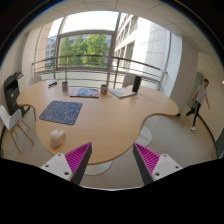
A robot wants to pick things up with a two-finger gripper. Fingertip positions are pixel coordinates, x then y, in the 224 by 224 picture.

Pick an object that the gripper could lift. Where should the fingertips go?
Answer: [[49, 139], [63, 141]]

